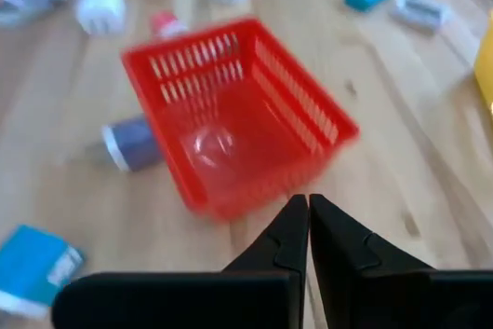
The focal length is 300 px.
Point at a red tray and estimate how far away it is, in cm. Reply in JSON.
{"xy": [250, 125], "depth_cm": 26.1}
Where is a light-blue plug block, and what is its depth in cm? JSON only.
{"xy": [35, 263], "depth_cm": 16.2}
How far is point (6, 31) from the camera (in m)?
0.33
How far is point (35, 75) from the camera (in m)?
0.29
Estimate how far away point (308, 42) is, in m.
0.34
